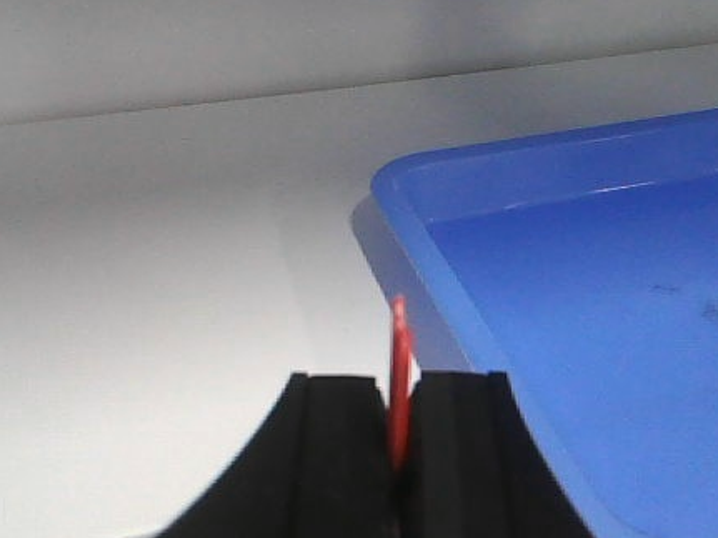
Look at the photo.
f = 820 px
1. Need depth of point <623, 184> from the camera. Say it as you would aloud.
Forty-three centimetres
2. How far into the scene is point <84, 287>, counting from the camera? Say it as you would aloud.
Thirty-nine centimetres
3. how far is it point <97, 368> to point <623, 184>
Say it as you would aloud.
Twenty-eight centimetres
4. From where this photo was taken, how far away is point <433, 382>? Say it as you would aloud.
Eleven centimetres
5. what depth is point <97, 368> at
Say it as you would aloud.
Thirty-four centimetres
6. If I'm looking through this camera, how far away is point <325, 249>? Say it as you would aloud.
Forty centimetres
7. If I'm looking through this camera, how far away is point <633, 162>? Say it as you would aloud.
Forty-three centimetres
